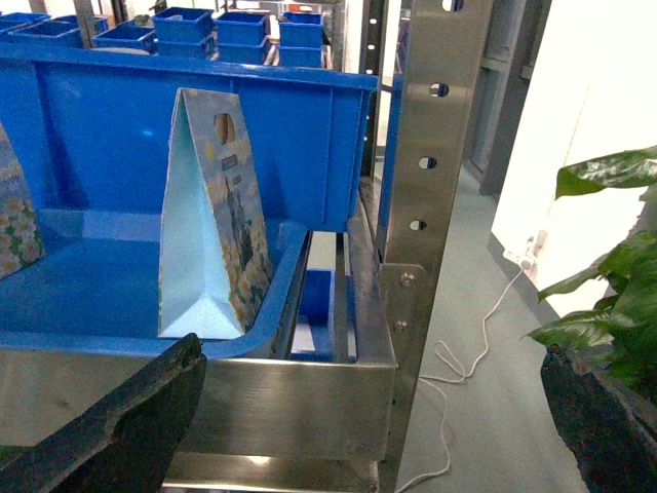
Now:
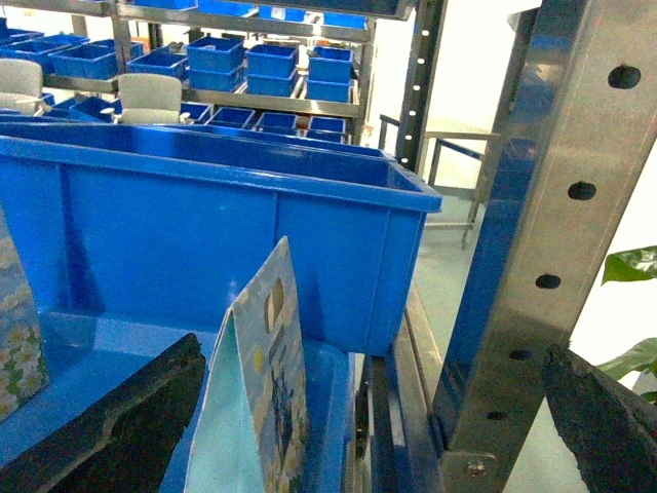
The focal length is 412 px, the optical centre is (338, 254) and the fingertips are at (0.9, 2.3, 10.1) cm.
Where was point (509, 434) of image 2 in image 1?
[431, 243]
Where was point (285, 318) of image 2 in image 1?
[238, 152]
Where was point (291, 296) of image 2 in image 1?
[243, 140]
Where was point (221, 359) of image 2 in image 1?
[178, 138]
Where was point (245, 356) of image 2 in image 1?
[196, 134]
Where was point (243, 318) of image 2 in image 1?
[193, 106]
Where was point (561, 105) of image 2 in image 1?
out of view
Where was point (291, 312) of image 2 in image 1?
[244, 155]
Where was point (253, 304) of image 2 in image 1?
[202, 104]
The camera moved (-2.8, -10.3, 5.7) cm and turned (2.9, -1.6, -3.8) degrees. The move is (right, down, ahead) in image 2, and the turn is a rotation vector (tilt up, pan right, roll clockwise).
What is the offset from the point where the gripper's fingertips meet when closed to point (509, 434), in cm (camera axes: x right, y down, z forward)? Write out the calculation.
Match in image 1: (431, 243)
Lens distortion: small
Corrected for the turn = (431, 243) rotated by (-2.9, 1.6, 3.8) degrees = (443, 270)
Shift in y = 270 - 434 = -164 px
Pixels from centre = 270 - 254 = 16 px
Depth = (focal length × move down - pixels from centre × move ahead) / shift = (412 × (-10.3) - 16 × 5.7) / (-164) = (-4243.6 - 91.2) / (-164) = -4334.8 / (-164) = 26.4 cm
Right of the camera ≈ 11.1 cm
Down from the camera ≈ 11.7 cm
From the fingertips = (right, down, depth) - fingertips = (11.1, 11.7, 26.4) - (0.9, 2.3, 10.1) = (10.2, 9.4, 16.3) cm
Would the fingertips close on that exact spot? no
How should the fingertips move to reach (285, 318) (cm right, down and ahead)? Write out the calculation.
Match in image 1: (238, 152)
Lens distortion: small
Corrected for the turn = (238, 152) rotated by (-2.9, 1.6, 3.8) degrees = (257, 169)
Shift in y = 169 - 318 = -149 px
Pixels from centre = 169 - 254 = -85 px
Depth = (focal length × move down - pixels from centre × move ahead) / shift = (412 × (-10.3) - (-85) × 5.7) / (-149) = (-4243.6 - (-484.5)) / (-149) = -3759.1 / (-149) = 25.2 cm
Right of the camera = (x - centre x) × depth / focal length = (285 - 338) × 25.2 / 412 = -3.2 cm
Down from the camera = (y - centre y) × depth / focal length = (318 - 254) × 25.2 / 412 = 3.9 cm
From the fingertips = (right, down, depth) - fingertips = (-3.2, 3.9, 25.2) - (0.9, 2.3, 10.1) = (-4.1, 1.6, 15.1) cm
Would the fingertips close on that exact spot? no
